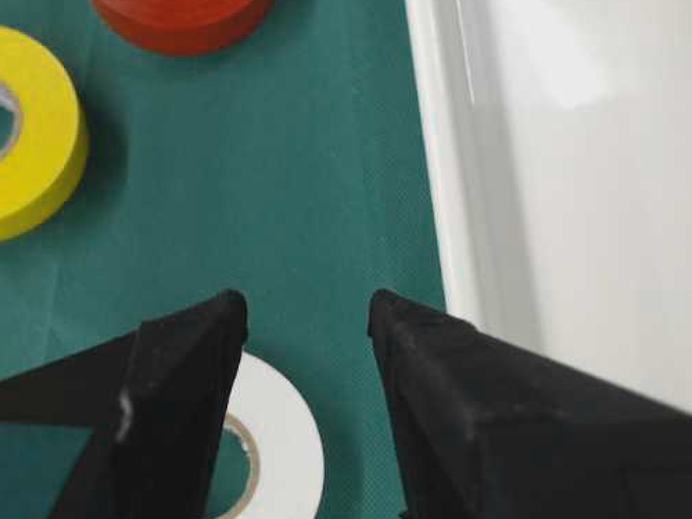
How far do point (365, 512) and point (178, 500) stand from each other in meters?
0.179

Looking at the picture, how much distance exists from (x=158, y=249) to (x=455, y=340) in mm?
209

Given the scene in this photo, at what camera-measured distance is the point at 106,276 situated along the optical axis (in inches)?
12.11

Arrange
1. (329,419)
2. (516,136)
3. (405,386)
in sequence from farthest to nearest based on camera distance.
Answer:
(516,136) > (329,419) > (405,386)

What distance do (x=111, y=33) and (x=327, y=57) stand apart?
0.268ft

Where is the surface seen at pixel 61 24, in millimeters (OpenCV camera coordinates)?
(-107, -88, 338)

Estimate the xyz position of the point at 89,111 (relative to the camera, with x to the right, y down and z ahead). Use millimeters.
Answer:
(-93, -54, 327)

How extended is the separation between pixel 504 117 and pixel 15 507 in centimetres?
28.3

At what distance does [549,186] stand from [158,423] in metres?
0.252

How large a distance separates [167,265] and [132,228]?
0.019 meters

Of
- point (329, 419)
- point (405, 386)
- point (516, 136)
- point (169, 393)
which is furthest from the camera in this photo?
point (516, 136)

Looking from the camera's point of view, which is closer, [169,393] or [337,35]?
[169,393]

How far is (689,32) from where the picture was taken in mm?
348

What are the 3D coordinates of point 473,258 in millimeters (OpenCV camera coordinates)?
(39, 0, 274)

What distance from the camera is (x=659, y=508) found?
78 mm

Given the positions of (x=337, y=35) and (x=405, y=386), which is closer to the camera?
(x=405, y=386)

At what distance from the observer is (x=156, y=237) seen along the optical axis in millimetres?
313

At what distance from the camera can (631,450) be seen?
0.274 feet

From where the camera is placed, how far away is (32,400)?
9.3 centimetres

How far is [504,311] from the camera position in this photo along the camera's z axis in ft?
1.022

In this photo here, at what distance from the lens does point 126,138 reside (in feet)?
1.065

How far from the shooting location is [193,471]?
4.88 inches

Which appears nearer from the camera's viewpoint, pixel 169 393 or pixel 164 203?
pixel 169 393
